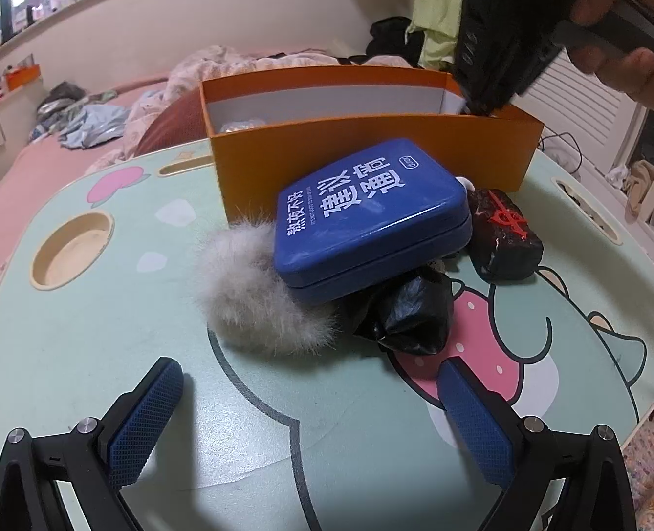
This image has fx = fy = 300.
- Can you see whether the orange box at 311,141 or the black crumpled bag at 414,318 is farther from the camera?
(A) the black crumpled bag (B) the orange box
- (B) the orange box
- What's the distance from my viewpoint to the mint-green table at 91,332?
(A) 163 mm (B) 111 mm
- (B) 111 mm
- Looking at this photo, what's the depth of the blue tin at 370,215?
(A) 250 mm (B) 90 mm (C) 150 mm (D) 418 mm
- (B) 90 mm
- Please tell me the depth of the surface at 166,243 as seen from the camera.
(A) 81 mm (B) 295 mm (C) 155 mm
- (C) 155 mm
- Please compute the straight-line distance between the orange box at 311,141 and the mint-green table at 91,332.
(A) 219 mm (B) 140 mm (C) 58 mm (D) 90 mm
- (B) 140 mm
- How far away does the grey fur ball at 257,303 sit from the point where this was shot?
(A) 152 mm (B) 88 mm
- (B) 88 mm
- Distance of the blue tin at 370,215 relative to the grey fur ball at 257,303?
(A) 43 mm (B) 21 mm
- (A) 43 mm
